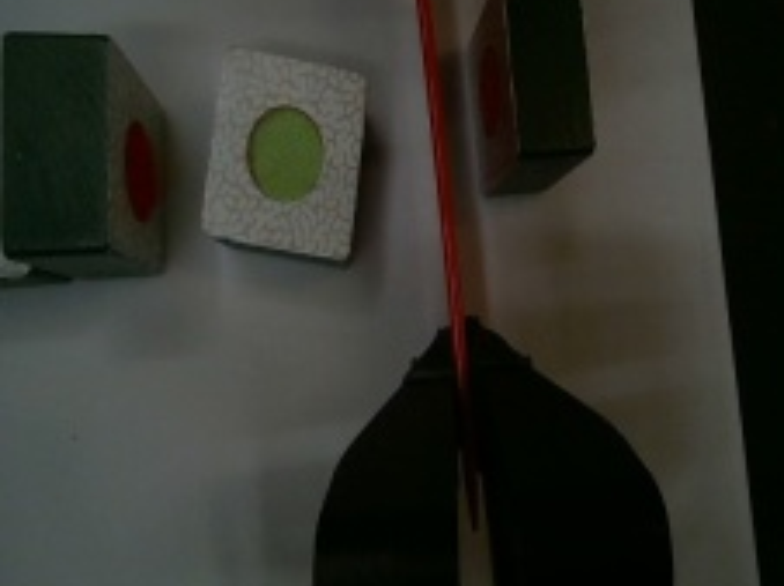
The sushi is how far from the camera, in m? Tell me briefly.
That's 0.117 metres.
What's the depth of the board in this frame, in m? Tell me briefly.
0.134 metres.
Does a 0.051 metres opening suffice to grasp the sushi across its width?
yes
